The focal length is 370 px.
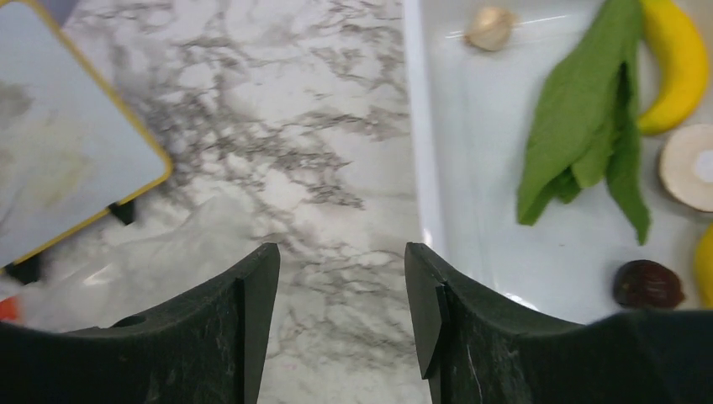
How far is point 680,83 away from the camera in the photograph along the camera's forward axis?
337mm

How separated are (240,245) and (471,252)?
254 millimetres

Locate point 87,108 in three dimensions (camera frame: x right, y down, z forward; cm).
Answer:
(-28.5, -10.0, 37.9)

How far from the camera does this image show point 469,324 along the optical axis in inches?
2.91

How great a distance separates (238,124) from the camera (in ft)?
1.49

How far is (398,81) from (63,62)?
346mm

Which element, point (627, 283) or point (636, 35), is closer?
point (627, 283)

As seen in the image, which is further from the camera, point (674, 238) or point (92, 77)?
point (92, 77)

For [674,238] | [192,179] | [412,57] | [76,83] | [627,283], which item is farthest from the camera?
[192,179]

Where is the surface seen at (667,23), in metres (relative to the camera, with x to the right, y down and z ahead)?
(0.302, -0.177, 0.353)

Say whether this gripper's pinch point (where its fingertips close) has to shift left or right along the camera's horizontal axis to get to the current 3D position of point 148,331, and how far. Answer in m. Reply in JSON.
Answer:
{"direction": "left", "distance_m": 0.030}

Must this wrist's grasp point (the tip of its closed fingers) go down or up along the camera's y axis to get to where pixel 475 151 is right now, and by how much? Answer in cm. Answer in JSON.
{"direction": "up", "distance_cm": 7.5}

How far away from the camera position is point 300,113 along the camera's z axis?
0.44m

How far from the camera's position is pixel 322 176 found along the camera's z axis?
16.46 inches

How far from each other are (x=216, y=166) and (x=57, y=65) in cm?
17.8

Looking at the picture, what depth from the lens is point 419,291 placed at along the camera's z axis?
121mm

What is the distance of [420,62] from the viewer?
267 millimetres

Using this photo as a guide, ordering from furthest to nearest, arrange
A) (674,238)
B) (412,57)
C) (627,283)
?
(674,238)
(627,283)
(412,57)

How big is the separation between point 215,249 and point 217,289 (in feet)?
1.16

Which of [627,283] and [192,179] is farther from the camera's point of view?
[192,179]

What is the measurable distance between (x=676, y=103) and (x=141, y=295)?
595 mm

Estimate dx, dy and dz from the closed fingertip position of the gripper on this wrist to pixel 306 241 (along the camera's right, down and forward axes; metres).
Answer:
(-0.052, 0.023, 0.255)

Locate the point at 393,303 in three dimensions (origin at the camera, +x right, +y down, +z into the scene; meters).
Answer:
(0.035, 0.101, 0.373)

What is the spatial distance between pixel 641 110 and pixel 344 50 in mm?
331

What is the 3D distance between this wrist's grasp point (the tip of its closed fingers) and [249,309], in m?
0.05

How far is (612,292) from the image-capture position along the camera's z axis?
335 mm

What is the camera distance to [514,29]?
1.361ft
